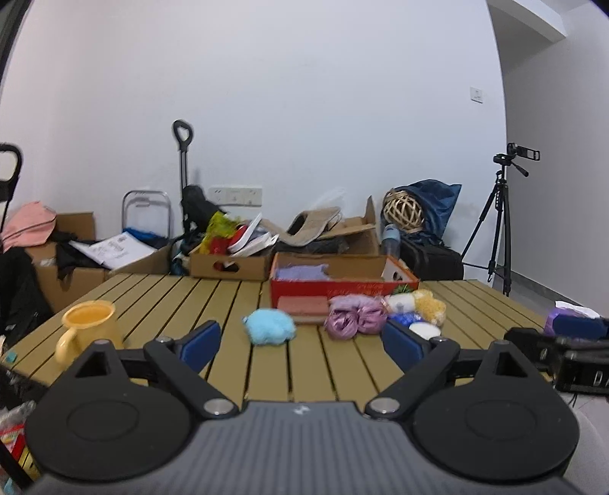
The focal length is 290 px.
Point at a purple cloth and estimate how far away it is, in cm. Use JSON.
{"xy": [301, 270], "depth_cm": 77.0}
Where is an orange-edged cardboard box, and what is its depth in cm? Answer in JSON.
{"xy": [60, 293], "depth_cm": 73.1}
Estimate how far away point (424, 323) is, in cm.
48.0
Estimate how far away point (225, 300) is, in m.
0.64
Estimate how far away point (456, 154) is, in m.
1.31
